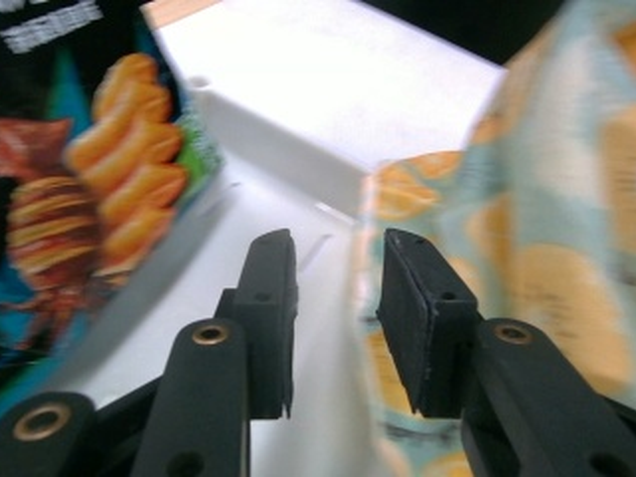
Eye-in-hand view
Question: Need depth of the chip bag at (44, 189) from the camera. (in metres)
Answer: 0.128 metres

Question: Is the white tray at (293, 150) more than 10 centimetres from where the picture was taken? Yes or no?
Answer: yes

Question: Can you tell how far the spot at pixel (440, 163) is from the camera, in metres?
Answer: 0.258 metres

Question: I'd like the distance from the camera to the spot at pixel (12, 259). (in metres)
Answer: 0.126 metres

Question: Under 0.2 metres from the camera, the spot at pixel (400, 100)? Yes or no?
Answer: no

